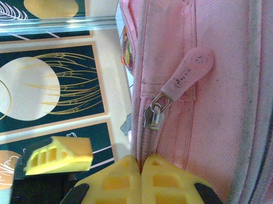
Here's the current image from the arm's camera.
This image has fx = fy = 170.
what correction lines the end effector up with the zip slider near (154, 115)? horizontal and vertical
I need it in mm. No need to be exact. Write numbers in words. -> Right by seven millimetres, up by thirty millimetres
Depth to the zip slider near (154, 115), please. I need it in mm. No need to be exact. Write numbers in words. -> Eighty-four millimetres
